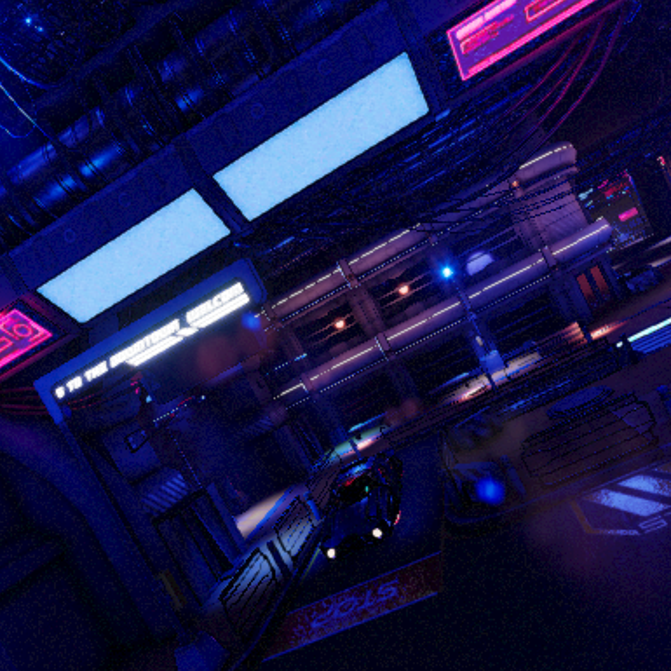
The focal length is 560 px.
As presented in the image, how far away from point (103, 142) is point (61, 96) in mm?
1155

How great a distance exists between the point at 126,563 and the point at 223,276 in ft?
30.6

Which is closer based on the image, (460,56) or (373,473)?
(460,56)

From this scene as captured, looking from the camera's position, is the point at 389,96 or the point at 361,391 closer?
the point at 389,96

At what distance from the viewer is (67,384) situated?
1163 centimetres

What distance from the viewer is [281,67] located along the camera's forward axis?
460 inches

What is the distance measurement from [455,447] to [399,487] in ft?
8.65

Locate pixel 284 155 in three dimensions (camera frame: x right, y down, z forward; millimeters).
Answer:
(-1030, -3679, 12213)

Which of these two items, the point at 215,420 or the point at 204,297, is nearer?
the point at 204,297

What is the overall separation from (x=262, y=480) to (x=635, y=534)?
2266 cm

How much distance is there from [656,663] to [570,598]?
201cm

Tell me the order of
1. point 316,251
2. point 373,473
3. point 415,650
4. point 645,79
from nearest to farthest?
point 415,650, point 373,473, point 316,251, point 645,79

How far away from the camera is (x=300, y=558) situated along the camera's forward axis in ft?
52.3

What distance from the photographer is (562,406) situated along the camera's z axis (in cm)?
1718

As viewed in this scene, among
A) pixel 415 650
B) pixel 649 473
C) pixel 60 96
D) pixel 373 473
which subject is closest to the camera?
pixel 415 650

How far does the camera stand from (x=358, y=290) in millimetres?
32288

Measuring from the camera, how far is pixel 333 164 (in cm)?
1254

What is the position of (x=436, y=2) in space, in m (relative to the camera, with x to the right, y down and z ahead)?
(1.90, -6.06, 10.97)

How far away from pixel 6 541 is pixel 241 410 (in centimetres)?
1576

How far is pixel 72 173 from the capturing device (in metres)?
12.7

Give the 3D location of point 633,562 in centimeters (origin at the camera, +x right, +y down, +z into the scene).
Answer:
(471, 359, 830)

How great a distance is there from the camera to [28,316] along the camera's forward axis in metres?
13.7

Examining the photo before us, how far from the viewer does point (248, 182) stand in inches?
490
